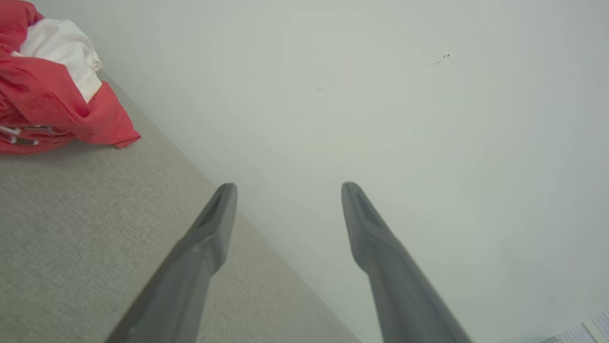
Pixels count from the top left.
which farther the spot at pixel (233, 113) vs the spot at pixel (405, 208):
spot at pixel (405, 208)
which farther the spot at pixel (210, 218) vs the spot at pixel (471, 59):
spot at pixel (471, 59)
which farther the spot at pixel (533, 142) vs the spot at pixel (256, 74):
spot at pixel (533, 142)
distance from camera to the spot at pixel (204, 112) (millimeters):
589
